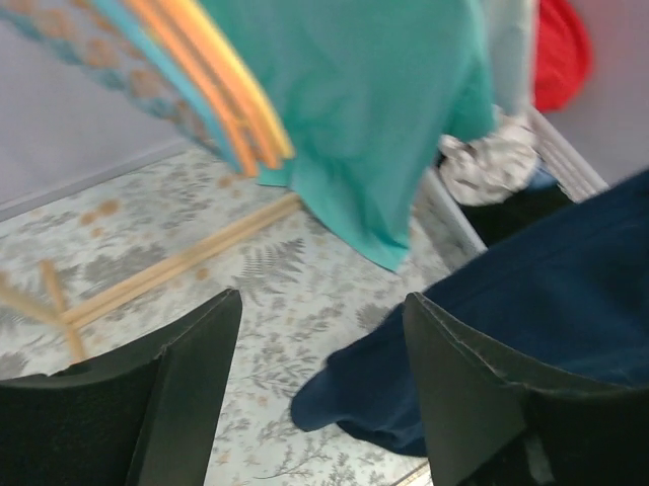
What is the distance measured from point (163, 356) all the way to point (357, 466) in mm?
547

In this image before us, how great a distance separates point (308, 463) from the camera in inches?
21.56

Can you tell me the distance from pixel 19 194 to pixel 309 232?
558 millimetres

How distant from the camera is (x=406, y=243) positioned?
68.9cm

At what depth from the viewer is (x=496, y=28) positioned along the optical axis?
1.280ft

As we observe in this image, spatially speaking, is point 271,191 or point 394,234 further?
point 271,191

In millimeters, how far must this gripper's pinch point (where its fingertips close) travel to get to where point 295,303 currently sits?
516

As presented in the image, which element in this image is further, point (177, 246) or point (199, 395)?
point (177, 246)

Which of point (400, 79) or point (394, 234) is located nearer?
point (400, 79)

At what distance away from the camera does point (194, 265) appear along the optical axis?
0.685 m

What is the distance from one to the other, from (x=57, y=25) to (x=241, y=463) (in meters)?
0.540

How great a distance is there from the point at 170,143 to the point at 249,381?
0.518m

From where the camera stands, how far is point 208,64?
253 millimetres

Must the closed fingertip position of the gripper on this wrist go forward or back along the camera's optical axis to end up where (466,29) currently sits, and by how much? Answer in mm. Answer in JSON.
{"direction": "forward", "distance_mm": 184}

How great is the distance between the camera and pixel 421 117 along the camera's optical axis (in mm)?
427

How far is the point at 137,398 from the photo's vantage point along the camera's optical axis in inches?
2.84

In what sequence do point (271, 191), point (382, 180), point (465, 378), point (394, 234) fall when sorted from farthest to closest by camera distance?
point (271, 191)
point (394, 234)
point (382, 180)
point (465, 378)

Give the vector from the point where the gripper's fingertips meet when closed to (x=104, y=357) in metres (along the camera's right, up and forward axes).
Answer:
(-0.044, -0.005, -0.066)

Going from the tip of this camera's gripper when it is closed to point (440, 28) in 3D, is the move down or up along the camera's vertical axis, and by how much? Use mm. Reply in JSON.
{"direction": "up", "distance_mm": 214}

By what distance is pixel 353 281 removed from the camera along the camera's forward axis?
2.220 feet

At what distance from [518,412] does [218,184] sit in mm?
760

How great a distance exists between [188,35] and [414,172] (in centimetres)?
31.3

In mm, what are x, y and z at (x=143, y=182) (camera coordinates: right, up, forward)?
(-360, 129, 768)

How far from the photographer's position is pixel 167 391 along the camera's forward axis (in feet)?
0.280

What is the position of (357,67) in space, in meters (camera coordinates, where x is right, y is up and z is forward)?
(0.034, 0.209, 0.452)

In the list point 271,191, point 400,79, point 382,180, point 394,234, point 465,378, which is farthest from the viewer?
point 271,191

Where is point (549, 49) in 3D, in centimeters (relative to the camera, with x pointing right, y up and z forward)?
(42.2, 38.1, 74.3)
